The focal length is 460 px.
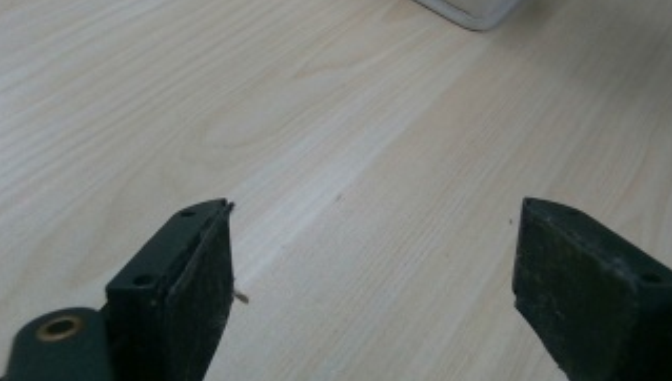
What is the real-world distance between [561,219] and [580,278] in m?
0.013

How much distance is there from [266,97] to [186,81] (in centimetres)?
4.5

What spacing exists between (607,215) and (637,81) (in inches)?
4.94

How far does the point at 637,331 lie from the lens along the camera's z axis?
67mm

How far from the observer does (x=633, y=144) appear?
272 millimetres

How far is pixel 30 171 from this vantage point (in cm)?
21.1

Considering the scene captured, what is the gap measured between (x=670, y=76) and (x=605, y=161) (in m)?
0.112

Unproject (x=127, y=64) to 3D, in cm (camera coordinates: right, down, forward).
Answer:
(-11.6, -7.0, 25.5)

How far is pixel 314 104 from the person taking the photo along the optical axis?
10.12 inches

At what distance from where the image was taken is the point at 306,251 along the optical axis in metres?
0.207

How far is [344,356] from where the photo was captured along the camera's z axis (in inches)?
7.21

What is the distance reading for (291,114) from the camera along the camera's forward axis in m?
0.250

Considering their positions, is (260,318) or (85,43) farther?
(85,43)

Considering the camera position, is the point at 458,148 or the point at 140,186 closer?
the point at 140,186

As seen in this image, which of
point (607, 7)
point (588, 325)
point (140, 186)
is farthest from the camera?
point (607, 7)

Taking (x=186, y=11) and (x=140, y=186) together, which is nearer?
(x=140, y=186)

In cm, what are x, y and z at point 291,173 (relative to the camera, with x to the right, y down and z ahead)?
(-2.2, -0.8, 22.9)

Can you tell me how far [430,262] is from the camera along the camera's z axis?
211 mm

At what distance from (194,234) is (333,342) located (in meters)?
0.118

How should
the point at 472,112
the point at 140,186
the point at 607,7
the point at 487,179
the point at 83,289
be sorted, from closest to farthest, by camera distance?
the point at 83,289
the point at 140,186
the point at 487,179
the point at 472,112
the point at 607,7

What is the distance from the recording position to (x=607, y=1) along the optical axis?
356 millimetres

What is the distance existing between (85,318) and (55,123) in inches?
7.76

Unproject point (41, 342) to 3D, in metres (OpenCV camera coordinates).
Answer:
(-0.041, 0.021, 0.063)
